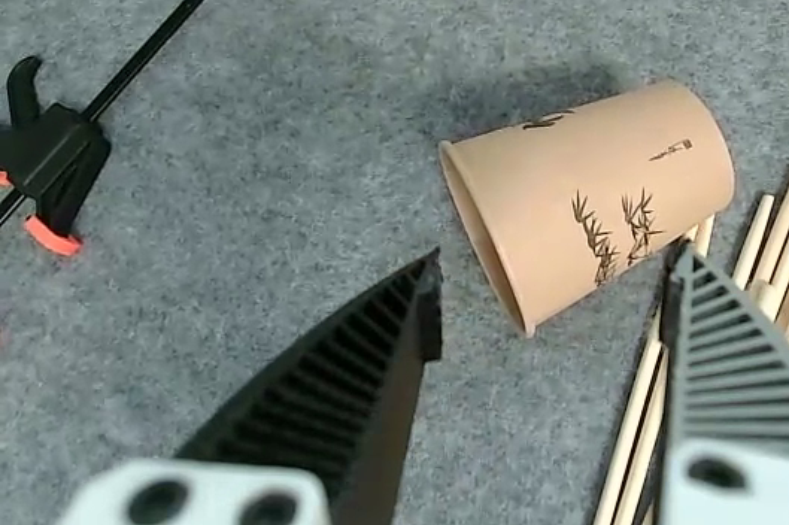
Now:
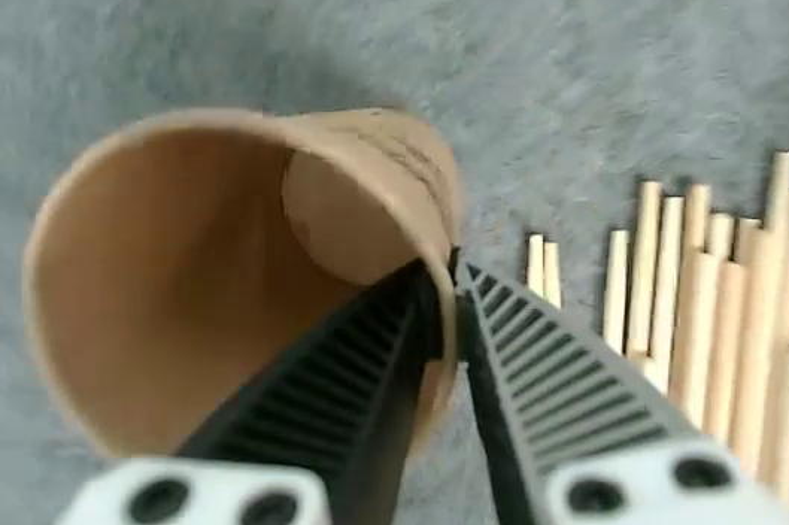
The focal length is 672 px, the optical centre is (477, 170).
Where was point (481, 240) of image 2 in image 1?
hidden
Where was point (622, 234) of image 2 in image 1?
[770, 199]
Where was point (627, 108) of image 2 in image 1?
out of view
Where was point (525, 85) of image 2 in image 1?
[724, 81]
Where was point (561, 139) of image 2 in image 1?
[741, 124]
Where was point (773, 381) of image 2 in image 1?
out of view
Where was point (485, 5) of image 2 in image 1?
[710, 22]
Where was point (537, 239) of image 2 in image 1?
hidden
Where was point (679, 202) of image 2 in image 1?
out of view
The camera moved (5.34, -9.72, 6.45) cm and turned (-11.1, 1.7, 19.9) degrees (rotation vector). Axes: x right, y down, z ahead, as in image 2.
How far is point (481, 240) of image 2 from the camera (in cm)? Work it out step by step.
In image 1: hidden, so can't triangulate
Estimated depth ≈ 20.9 cm
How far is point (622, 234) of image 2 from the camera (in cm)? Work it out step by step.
In image 1: (770, 199)
Lens distortion: small
Corrected for the turn = (770, 199) rotated by (11.1, -1.7, -19.9) degrees = (724, -29)
Disparity in y = -29 - 234 = -263 px
Pixels from centre = -29 - 170 = -199 px
Depth = (focal length × move down - pixels from centre × move ahead) / disparity = (672 × (-9.72) - (-199) × 6.45) / (-263) = (-6531.84 - (-1283.55)) / (-263) = -5248.29 / (-263) = 20.0 cm
